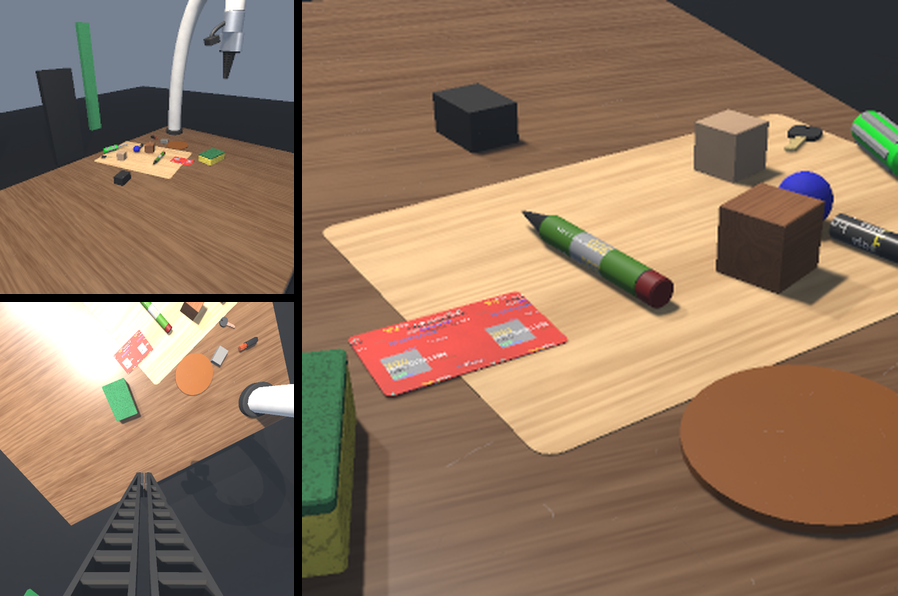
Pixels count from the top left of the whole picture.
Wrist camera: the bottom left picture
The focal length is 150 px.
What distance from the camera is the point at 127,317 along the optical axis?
0.347 metres

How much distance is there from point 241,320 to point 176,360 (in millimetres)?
174

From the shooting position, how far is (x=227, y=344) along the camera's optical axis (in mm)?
376

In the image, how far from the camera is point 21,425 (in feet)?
1.336

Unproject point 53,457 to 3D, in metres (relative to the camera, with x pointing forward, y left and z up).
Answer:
(0.440, 0.280, -0.026)

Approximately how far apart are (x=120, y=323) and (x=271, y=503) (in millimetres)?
1704

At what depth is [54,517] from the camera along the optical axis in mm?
1253

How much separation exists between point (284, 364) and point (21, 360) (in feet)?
2.184

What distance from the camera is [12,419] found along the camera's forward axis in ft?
1.316

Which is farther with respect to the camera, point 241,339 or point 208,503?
point 208,503

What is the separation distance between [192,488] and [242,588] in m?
1.477

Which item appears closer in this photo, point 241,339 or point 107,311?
point 107,311

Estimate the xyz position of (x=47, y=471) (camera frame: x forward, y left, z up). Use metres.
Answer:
(0.453, 0.307, -0.070)

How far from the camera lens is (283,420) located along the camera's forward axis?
1105 mm

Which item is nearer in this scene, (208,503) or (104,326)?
(104,326)

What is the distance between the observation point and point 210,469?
1.195 m

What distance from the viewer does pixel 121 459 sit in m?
0.455
